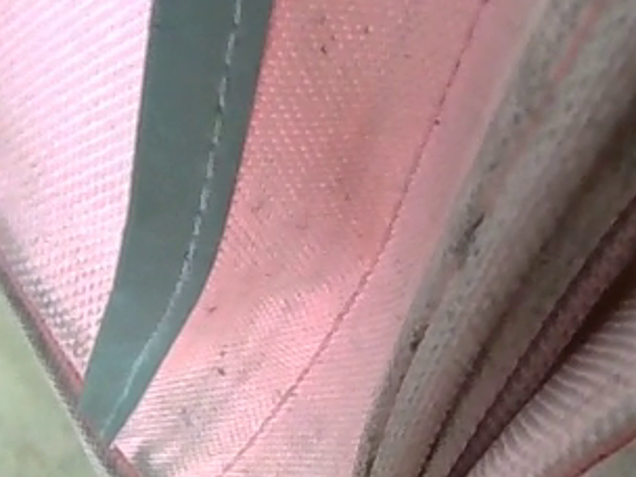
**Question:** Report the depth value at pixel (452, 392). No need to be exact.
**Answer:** 7 cm

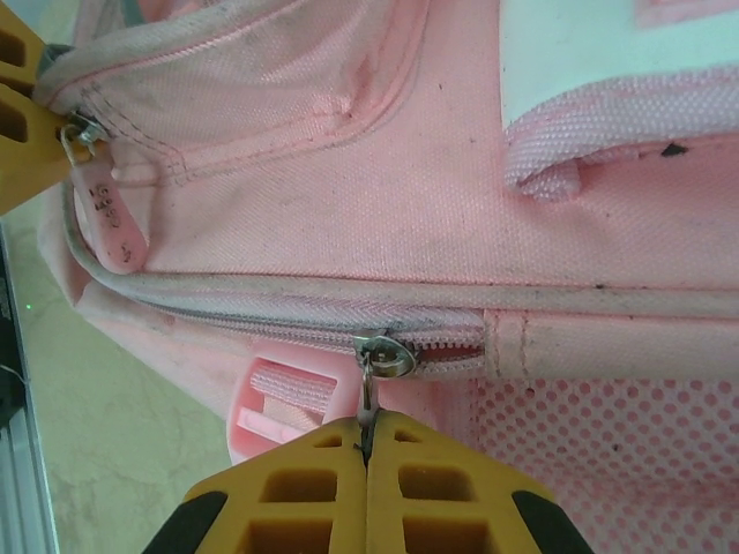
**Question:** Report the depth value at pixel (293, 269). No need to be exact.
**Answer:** 11 cm

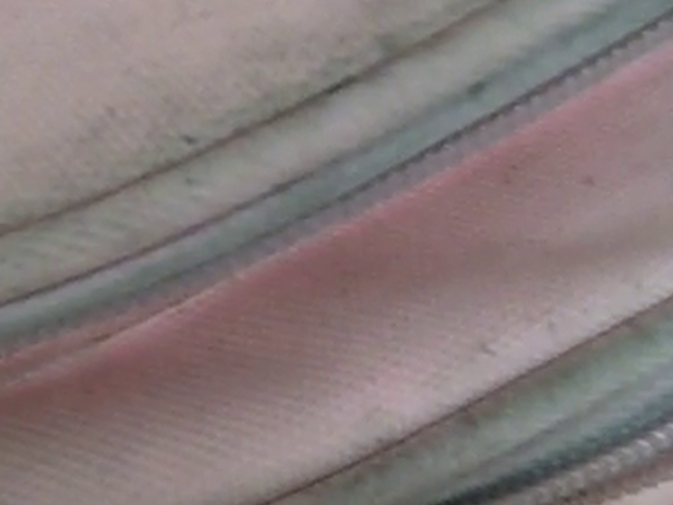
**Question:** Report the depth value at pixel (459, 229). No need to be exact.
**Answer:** 8 cm

